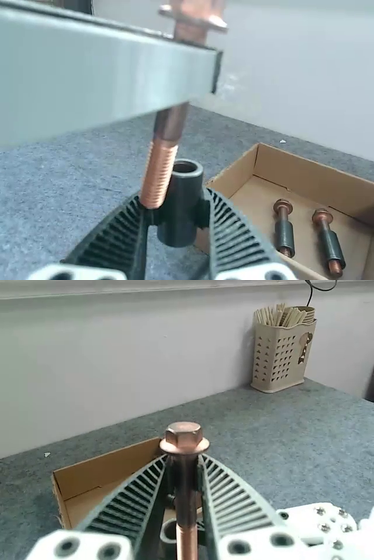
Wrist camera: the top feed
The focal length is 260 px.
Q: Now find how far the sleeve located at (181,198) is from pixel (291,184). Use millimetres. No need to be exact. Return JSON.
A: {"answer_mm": 266}
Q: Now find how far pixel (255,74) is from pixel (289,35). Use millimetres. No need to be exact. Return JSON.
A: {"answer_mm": 86}
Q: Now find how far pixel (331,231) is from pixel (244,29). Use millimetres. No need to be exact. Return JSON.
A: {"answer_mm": 346}
